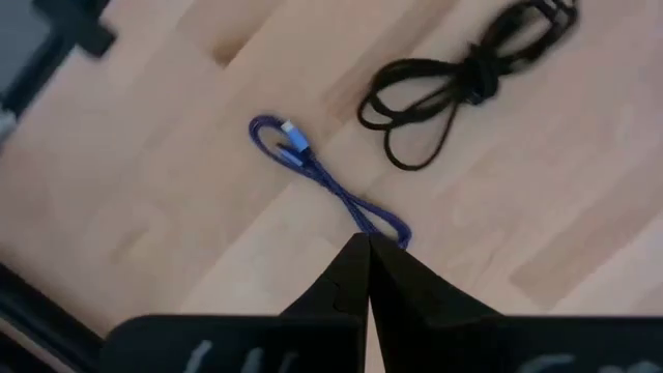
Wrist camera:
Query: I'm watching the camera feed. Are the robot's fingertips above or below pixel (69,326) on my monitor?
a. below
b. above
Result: b
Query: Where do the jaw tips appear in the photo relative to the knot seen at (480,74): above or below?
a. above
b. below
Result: b
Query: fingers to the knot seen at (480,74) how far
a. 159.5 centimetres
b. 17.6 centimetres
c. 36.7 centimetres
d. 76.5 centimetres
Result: b
